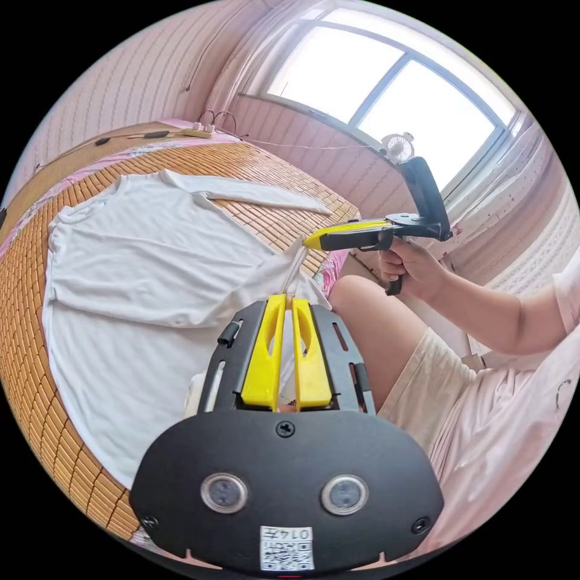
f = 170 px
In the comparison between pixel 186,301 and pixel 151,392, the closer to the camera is pixel 151,392.
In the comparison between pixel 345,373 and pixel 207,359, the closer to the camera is pixel 345,373.
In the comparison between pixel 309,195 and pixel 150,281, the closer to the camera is pixel 150,281.
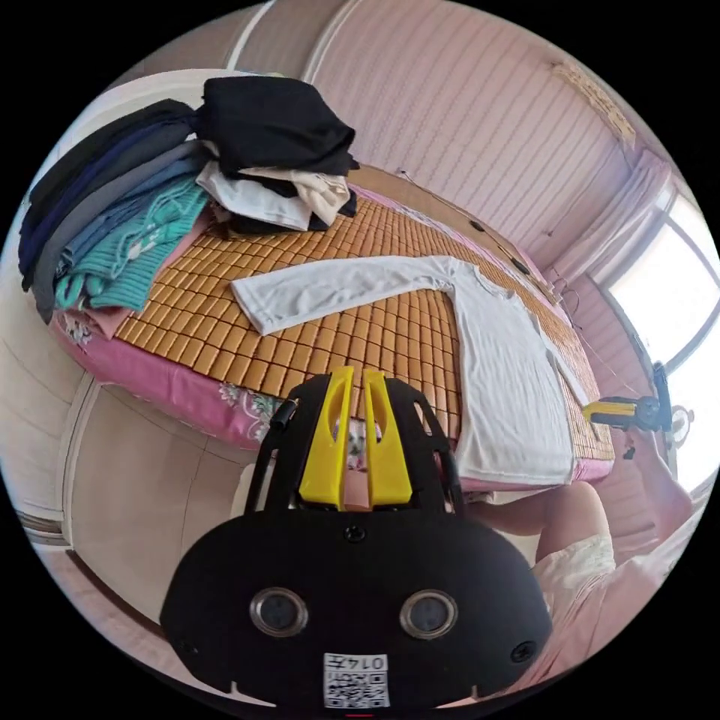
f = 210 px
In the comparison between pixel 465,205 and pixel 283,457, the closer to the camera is pixel 283,457.
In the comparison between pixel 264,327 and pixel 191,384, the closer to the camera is pixel 191,384.
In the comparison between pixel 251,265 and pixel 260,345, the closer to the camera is pixel 260,345.
